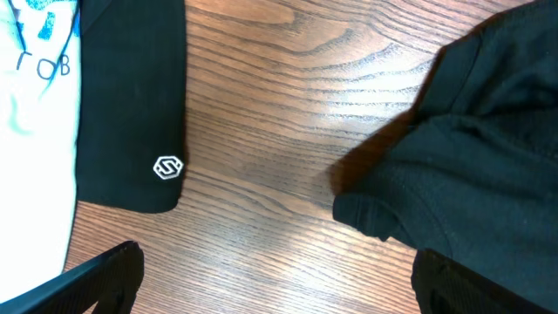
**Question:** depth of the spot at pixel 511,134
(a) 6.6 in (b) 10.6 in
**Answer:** a

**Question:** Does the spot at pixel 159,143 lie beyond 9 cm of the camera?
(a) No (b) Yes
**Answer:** b

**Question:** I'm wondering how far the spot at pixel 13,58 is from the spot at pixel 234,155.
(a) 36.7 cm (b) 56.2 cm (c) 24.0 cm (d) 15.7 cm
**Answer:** d

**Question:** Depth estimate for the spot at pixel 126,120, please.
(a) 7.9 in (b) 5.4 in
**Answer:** a

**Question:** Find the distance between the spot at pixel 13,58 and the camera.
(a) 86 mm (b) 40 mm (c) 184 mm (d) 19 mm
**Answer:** c

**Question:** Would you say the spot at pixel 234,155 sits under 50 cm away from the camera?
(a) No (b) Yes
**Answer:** b

